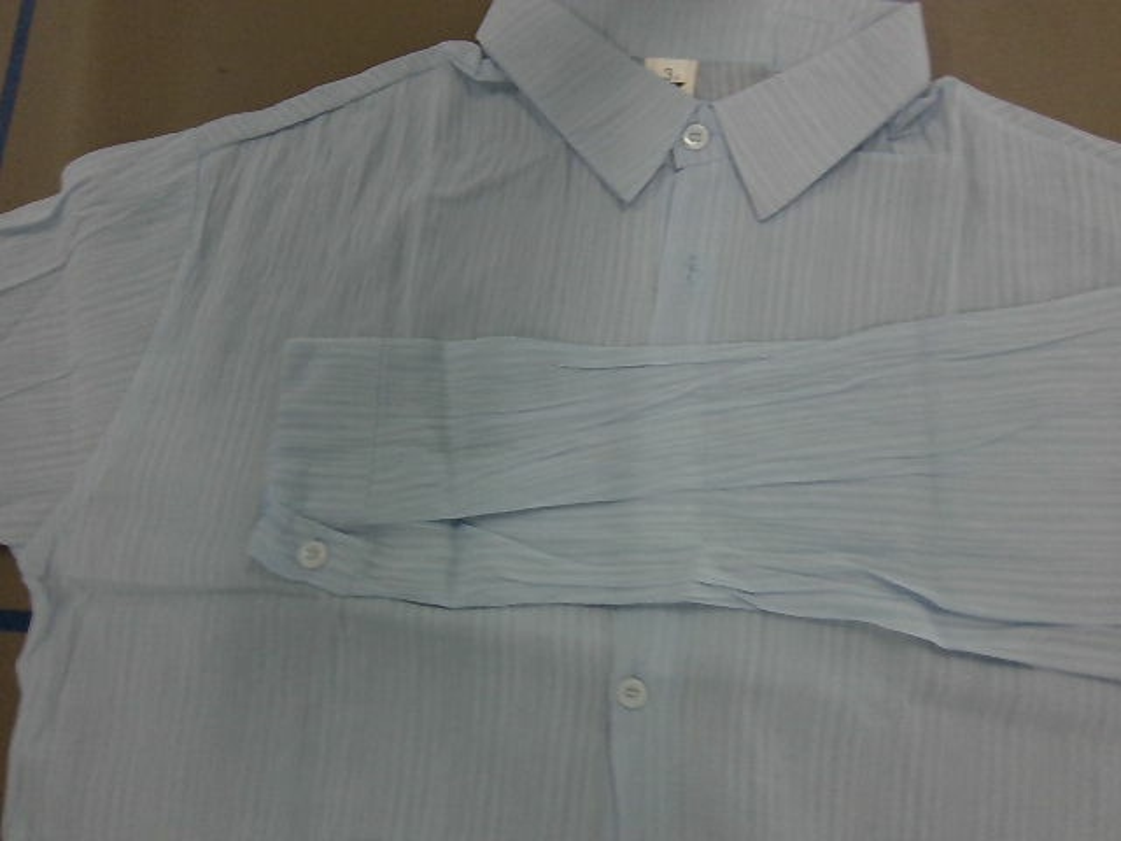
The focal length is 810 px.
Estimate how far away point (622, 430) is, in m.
0.360
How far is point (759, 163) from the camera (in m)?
0.380
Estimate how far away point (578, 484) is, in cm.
35.6
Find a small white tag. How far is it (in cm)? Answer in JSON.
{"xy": [678, 70], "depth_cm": 39.7}
